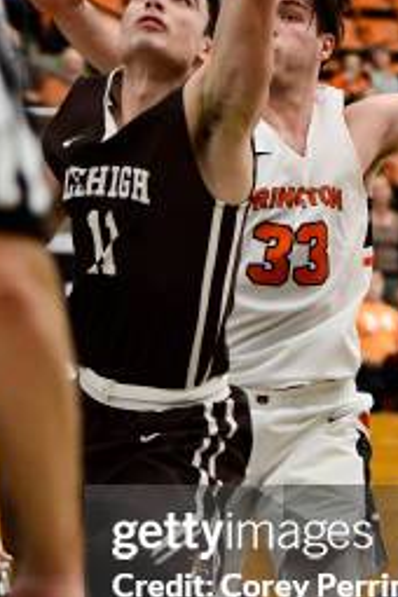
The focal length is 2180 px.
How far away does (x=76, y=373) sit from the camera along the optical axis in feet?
18.8

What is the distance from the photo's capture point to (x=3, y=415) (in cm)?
263

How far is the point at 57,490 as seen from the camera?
2644 mm

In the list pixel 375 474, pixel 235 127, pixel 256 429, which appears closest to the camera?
pixel 235 127

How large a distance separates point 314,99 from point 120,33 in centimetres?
89

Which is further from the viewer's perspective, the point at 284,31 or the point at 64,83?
the point at 64,83

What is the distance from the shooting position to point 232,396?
18.9 ft

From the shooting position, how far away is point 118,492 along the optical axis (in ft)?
18.6

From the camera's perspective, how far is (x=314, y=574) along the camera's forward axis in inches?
245

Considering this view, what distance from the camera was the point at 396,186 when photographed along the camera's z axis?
14337mm

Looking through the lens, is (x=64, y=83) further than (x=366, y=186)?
Yes

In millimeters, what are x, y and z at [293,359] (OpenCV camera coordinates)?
(277, 178, 6359)

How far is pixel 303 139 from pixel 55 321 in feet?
12.9

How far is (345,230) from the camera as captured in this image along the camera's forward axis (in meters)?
6.42

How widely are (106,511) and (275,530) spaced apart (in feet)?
2.40

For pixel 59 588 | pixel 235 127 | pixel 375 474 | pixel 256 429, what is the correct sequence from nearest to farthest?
pixel 59 588 → pixel 235 127 → pixel 256 429 → pixel 375 474

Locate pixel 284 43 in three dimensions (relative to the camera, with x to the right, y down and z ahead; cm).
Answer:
(25, -76, 648)

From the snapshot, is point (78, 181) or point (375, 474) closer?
point (78, 181)

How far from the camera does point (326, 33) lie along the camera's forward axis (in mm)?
6558

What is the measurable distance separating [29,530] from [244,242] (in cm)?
377

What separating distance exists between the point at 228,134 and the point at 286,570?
59.3 inches

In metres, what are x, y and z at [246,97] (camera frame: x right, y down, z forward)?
(0.11, -0.48, 5.19)

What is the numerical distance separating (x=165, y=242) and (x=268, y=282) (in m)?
0.92
